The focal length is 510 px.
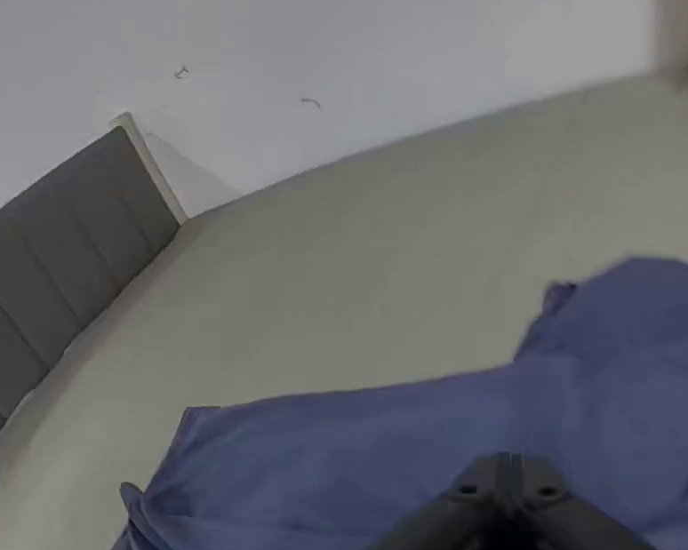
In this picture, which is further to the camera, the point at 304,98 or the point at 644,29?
the point at 304,98

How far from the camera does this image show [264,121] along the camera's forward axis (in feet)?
4.35

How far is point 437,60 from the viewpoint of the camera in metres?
1.08

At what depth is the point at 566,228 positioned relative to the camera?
556 mm

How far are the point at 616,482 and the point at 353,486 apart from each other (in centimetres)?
20.6

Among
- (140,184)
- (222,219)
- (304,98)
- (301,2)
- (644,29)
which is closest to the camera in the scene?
(644,29)

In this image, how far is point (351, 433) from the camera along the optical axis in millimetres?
443

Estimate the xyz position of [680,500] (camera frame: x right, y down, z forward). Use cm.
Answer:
(19.6, 14.7, 24.3)

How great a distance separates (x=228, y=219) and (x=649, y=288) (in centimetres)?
111.6

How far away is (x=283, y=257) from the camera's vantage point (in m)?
0.91

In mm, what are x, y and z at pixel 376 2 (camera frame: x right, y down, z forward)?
(42, -613, 1046)

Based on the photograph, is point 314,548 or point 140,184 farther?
point 140,184

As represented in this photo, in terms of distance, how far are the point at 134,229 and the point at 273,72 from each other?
591 mm

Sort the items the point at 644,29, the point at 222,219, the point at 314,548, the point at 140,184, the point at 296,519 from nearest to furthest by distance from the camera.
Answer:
the point at 314,548 → the point at 296,519 → the point at 644,29 → the point at 222,219 → the point at 140,184

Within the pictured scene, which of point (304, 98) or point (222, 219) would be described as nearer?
point (304, 98)

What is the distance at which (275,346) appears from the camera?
66.1 cm

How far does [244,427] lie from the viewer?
1.740 feet

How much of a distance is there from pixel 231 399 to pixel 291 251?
364 mm

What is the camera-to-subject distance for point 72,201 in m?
1.25

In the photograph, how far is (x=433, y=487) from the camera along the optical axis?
0.35 m

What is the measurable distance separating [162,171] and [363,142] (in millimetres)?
687

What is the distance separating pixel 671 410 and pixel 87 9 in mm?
1685

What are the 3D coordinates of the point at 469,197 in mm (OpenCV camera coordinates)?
(190, -119, 753)
